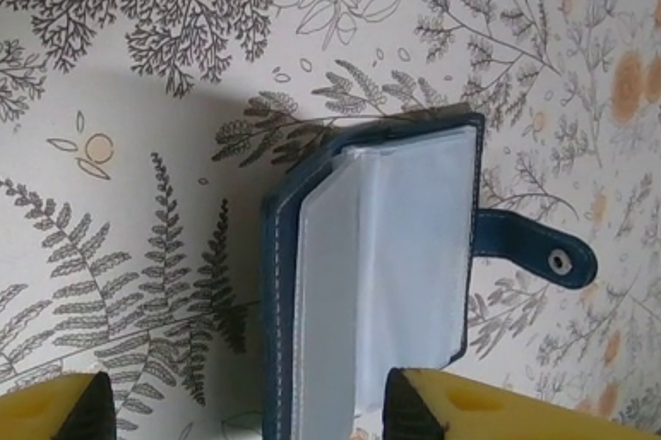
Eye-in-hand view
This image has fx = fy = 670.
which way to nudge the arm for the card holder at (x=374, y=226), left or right Right
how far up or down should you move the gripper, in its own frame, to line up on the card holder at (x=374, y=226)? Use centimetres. 4.4 cm down
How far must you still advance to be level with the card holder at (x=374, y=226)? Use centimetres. About 11.6 cm
